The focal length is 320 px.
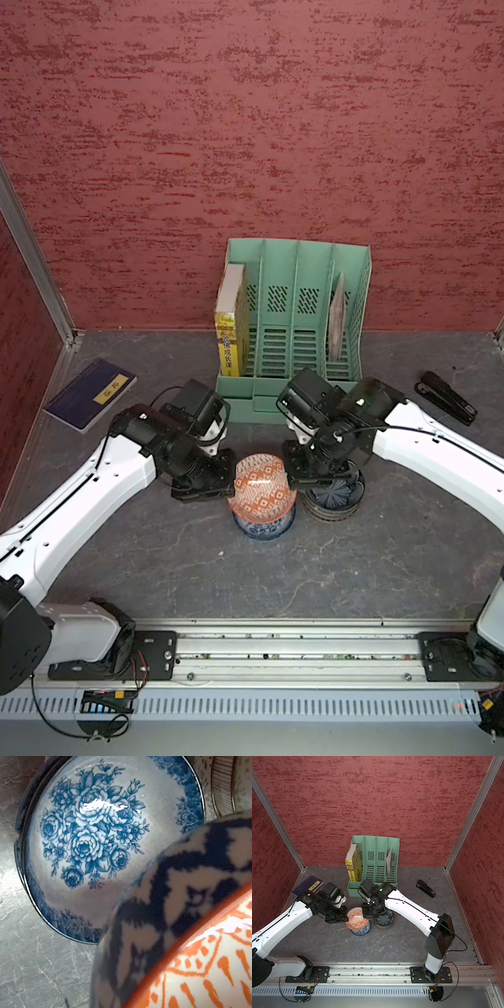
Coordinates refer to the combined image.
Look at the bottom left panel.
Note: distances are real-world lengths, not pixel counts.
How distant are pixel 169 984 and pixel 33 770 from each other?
152 mm

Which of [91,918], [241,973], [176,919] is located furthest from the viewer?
[91,918]

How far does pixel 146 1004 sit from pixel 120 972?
7.5 centimetres

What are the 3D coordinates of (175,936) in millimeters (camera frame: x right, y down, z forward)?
(9, 10, 67)

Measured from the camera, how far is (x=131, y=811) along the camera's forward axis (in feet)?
0.741

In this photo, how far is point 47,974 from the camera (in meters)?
0.281

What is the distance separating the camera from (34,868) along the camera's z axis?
180 millimetres

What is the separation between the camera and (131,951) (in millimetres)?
74

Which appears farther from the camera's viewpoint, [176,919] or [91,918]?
[91,918]

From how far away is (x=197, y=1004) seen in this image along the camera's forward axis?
154mm

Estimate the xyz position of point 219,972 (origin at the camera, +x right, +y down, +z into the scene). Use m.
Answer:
(0.042, 0.038, 0.157)

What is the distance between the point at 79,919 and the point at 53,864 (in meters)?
0.037

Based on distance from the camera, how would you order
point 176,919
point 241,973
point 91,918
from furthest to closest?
point 91,918 > point 241,973 > point 176,919

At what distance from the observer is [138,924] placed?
7.6 cm

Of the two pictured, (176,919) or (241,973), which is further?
(241,973)

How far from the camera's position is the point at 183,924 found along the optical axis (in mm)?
67

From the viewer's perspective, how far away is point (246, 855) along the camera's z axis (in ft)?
0.234

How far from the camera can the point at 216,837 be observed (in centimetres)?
8.0

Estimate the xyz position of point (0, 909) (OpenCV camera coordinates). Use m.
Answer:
(-0.095, 0.019, 0.237)

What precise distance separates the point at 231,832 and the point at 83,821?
0.489ft

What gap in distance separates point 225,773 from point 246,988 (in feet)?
0.384
